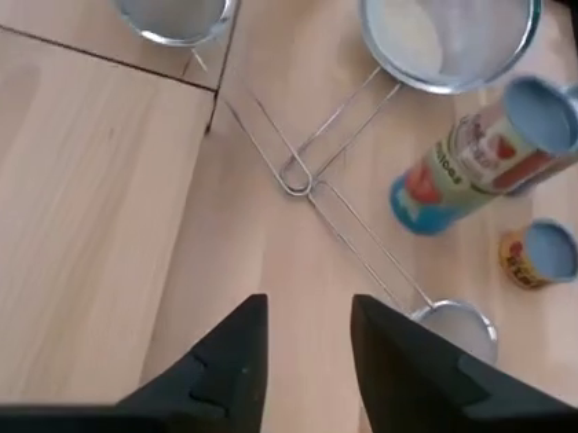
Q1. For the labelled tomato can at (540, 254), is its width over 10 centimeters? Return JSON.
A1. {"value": false}

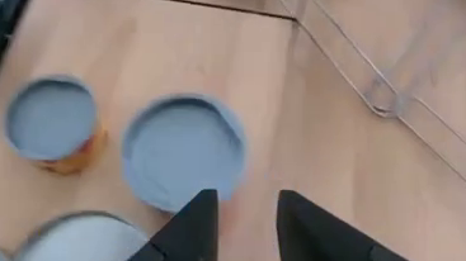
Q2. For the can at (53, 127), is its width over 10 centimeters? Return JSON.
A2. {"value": false}

